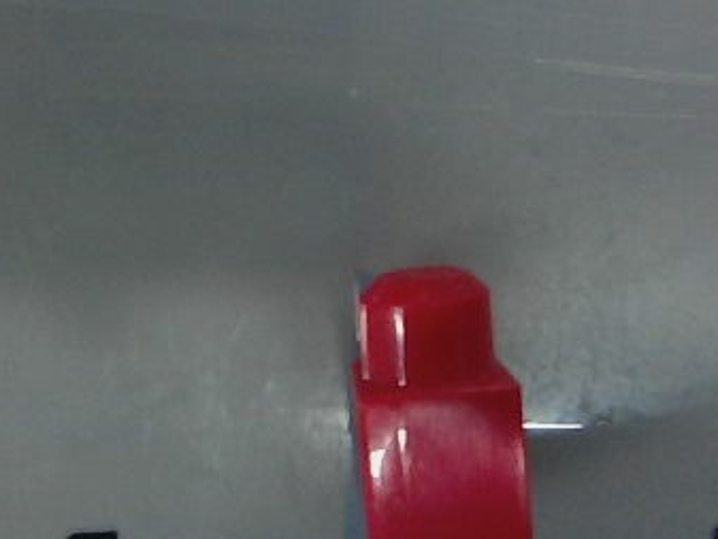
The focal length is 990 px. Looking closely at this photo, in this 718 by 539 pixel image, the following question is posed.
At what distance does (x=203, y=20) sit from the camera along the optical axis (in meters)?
0.207

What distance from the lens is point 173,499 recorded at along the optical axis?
225 mm

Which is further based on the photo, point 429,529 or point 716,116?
point 716,116

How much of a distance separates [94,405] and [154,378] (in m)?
0.014

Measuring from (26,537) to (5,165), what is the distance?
0.083 meters

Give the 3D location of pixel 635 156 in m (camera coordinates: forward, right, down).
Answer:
(0.218, 0.061, -0.025)

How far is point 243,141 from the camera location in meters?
0.212

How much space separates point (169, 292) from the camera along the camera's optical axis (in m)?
0.217

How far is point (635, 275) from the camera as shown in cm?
22.3

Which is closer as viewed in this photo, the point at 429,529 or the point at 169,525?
the point at 429,529

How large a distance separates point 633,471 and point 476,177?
7.7 centimetres

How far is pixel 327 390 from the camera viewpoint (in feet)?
0.732

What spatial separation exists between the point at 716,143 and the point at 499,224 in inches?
2.03

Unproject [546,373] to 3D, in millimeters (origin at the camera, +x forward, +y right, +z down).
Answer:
(226, 42, 23)

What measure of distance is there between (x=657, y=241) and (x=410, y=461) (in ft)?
0.256

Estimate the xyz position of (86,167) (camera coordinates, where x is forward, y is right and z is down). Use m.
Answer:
(0.211, -0.059, -0.022)

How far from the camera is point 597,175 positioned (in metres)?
0.218

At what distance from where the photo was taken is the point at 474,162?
0.216 meters

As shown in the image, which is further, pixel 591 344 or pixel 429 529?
pixel 591 344

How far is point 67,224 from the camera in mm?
213

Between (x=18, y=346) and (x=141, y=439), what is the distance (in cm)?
3.4
